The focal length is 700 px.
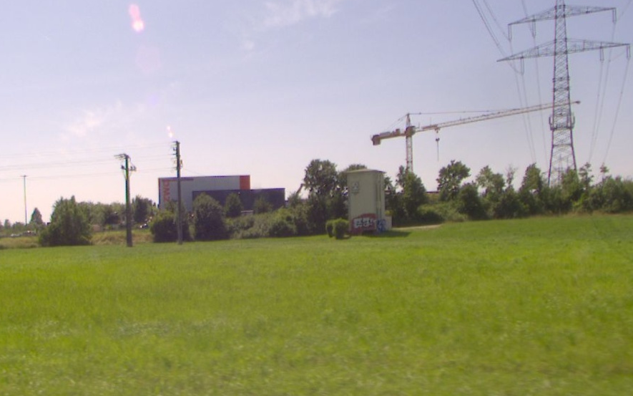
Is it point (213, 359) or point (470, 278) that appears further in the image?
point (470, 278)

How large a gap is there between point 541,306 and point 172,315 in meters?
9.60

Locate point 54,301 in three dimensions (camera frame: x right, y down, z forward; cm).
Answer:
(-815, 309, 2077)

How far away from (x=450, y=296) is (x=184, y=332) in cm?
1056

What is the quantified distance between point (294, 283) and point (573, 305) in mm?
10398

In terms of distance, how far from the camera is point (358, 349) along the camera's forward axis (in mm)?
11612

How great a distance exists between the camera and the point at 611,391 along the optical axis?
9243 millimetres

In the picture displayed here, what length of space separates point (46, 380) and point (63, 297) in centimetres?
1322

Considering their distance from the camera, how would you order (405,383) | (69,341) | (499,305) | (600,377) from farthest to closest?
1. (499,305)
2. (69,341)
3. (600,377)
4. (405,383)

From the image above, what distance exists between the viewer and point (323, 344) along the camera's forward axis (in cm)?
1230

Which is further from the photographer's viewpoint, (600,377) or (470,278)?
(470,278)

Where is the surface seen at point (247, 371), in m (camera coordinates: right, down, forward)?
(-0.97, 2.32, 9.67)

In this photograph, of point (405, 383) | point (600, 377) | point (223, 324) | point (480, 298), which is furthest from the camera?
point (480, 298)

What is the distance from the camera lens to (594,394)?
8.96 m

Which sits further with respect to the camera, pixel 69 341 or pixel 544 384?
pixel 69 341

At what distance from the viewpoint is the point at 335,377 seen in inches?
378

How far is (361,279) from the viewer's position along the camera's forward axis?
27.2 m

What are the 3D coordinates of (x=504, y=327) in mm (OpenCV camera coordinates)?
(3608, 2454, 14429)

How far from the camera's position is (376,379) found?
9.66 metres

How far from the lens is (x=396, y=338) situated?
1311 cm

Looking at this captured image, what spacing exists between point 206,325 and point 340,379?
656cm

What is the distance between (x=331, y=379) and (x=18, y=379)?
4299 mm

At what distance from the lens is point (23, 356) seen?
10580mm
